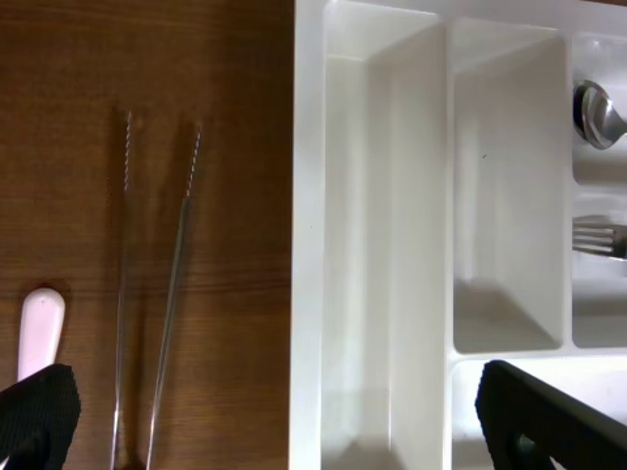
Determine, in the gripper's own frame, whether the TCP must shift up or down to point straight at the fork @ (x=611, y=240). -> You'd move down.
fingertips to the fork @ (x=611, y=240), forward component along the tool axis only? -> 20.0 centimeters in the pointing direction.
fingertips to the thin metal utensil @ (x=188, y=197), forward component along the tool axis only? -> 17.4 centimeters in the pointing direction.
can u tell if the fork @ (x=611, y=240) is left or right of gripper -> Right!
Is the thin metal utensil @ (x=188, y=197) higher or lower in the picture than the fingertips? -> The thin metal utensil @ (x=188, y=197) is higher in the picture.
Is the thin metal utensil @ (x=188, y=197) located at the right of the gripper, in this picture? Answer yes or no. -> no
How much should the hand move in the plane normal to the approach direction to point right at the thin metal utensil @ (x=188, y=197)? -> Move 5.6 centimeters left and 2.1 centimeters down.
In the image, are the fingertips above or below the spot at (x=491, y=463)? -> The fingertips appear above the spot at (x=491, y=463) in the image.
